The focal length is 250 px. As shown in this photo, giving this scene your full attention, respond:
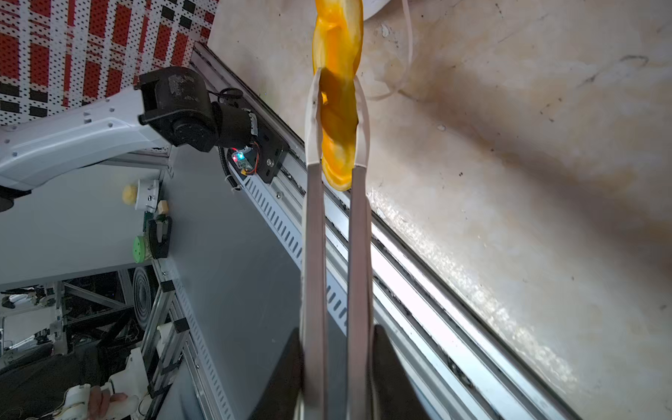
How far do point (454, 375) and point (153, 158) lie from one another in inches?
30.17

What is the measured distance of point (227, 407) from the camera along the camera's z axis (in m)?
0.49

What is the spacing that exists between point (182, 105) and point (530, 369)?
0.43 metres

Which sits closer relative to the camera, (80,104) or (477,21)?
(477,21)

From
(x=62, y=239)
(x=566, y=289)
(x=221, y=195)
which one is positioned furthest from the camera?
(x=62, y=239)

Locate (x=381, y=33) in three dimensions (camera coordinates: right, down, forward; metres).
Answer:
(0.050, -0.186, 0.276)

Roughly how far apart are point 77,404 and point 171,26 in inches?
29.77

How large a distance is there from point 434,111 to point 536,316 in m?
0.18

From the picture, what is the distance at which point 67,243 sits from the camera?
66.4 centimetres

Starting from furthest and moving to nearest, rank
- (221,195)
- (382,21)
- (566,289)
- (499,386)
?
(221,195) > (382,21) > (499,386) > (566,289)

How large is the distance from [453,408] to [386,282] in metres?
0.12

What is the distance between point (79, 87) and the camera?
485 mm

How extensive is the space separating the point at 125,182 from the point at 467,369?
82.1 centimetres

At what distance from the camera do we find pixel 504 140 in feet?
0.69

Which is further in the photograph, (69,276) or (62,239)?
(69,276)

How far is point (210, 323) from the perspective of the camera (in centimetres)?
52.5

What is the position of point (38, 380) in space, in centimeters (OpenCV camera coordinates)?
(-199.9, 106.3, 169.2)

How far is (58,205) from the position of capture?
595 mm

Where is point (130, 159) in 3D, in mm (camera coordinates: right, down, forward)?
(-513, -119, 615)

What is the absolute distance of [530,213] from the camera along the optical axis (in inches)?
7.91

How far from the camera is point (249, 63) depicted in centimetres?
43.3

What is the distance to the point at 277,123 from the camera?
1.256 feet

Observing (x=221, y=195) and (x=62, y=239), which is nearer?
(x=221, y=195)
